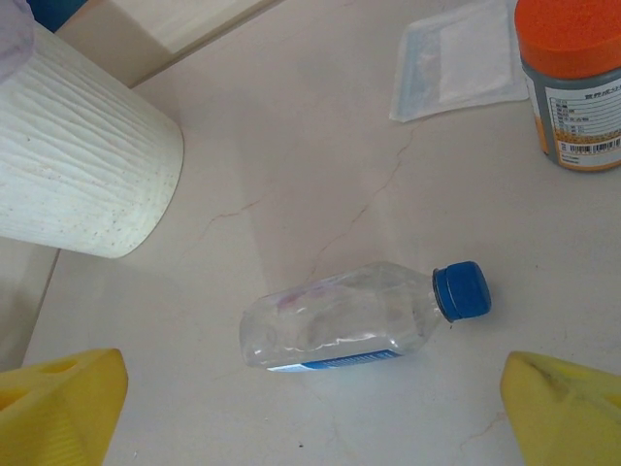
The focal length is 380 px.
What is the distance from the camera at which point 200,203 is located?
446 mm

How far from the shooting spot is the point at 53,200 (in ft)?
1.297

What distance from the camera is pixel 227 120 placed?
1.536 feet

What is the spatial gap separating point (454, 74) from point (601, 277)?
176mm

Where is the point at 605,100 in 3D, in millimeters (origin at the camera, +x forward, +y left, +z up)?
(161, -127, 57)

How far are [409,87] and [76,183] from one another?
0.347 metres

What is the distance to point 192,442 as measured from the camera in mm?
332

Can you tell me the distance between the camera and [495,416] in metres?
0.208

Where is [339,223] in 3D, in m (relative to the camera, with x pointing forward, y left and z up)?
(0.315, -0.025, 0.008)

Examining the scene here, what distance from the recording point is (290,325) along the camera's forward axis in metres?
0.249

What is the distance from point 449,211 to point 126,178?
1.165 ft

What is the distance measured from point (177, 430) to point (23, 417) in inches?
13.03

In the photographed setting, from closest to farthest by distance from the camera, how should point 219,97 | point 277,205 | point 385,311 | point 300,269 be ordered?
point 385,311
point 300,269
point 277,205
point 219,97

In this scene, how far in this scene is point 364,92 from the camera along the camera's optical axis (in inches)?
13.60

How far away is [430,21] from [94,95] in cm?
34.7

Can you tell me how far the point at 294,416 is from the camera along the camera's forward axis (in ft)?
0.923

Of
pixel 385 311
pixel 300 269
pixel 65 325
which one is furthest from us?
pixel 65 325

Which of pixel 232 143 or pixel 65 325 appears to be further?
pixel 65 325

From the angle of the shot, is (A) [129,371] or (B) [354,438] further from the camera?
(A) [129,371]

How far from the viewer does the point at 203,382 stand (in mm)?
348

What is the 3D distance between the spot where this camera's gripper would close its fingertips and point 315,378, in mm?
202

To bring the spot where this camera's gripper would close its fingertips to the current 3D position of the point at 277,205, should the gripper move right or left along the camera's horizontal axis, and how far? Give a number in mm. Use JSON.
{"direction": "left", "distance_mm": 32}

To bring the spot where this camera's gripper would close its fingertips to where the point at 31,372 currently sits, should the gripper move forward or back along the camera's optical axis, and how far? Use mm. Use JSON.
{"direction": "back", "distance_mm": 17}

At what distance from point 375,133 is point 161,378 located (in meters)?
0.317

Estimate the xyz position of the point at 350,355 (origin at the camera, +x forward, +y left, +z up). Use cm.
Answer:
(22.4, -2.5, -7.2)

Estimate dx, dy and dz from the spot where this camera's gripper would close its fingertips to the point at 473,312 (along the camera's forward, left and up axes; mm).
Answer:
(107, -86, -8)

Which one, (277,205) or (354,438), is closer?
(354,438)
